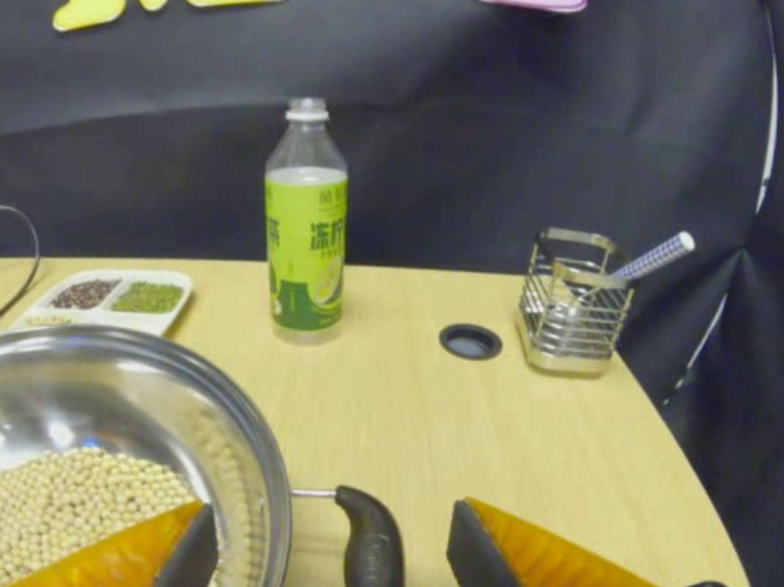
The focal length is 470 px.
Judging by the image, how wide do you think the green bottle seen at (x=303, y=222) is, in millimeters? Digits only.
60
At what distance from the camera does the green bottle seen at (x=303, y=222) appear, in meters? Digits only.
0.334
